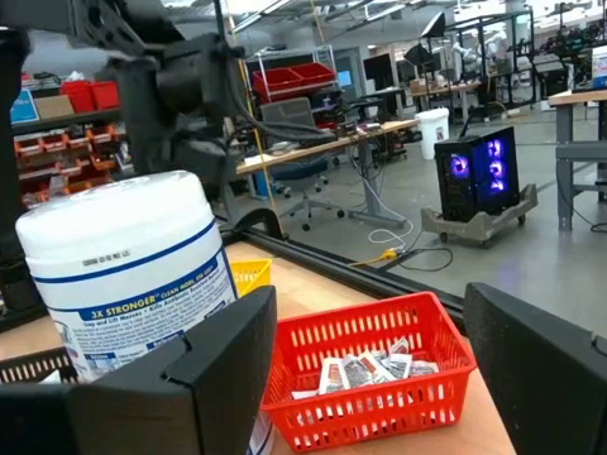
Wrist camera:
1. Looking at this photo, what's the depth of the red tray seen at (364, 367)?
approximately 0.33 meters
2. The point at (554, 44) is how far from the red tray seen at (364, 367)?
approximately 4.99 meters
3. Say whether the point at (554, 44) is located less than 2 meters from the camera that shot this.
no
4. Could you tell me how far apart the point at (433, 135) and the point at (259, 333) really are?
approximately 3.81 meters
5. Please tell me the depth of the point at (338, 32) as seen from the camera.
approximately 4.63 meters
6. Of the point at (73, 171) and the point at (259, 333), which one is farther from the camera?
the point at (73, 171)
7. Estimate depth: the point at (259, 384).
approximately 0.09 meters
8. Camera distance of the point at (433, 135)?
approximately 3.61 meters
